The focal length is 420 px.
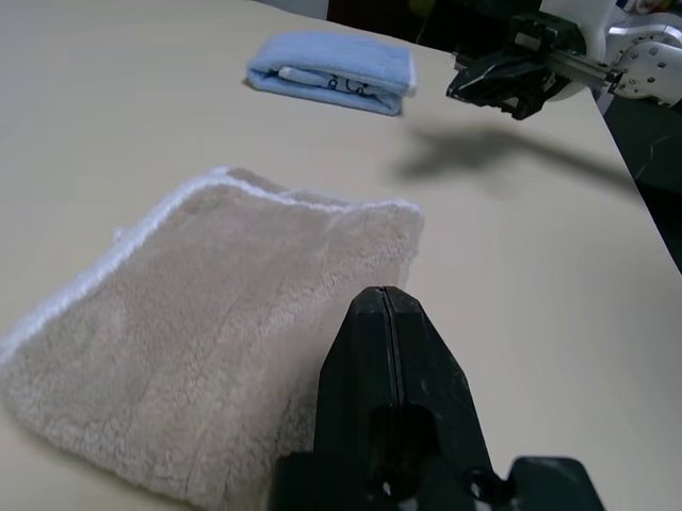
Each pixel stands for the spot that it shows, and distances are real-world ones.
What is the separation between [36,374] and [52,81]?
0.360 m

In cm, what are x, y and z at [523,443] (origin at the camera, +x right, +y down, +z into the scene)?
(8.4, 8.5, 19.1)

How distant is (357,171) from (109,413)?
256 millimetres

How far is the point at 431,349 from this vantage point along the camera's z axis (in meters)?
0.093

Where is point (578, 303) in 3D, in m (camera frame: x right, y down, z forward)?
(0.153, 0.029, 0.269)

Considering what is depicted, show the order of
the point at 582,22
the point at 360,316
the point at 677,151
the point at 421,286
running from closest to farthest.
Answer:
1. the point at 360,316
2. the point at 421,286
3. the point at 582,22
4. the point at 677,151

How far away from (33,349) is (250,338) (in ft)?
0.290

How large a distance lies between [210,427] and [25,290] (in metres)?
0.135

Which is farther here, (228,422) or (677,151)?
(677,151)

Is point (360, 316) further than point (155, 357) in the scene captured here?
No

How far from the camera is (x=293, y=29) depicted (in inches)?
26.03

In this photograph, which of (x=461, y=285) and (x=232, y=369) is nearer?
(x=232, y=369)

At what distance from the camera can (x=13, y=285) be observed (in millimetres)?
217

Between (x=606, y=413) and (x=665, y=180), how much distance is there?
1.616m

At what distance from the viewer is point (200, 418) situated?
0.163m

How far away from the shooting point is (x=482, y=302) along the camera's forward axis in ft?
0.841

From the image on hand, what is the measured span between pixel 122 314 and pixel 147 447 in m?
0.059

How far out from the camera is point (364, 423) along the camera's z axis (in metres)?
0.074

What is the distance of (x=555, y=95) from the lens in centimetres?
35.8

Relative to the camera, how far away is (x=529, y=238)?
0.316 m

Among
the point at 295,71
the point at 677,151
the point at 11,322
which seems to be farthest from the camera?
the point at 677,151

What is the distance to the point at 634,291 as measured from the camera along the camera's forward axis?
0.287 m

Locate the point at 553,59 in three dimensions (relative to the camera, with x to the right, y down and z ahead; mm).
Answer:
(167, -158, 326)
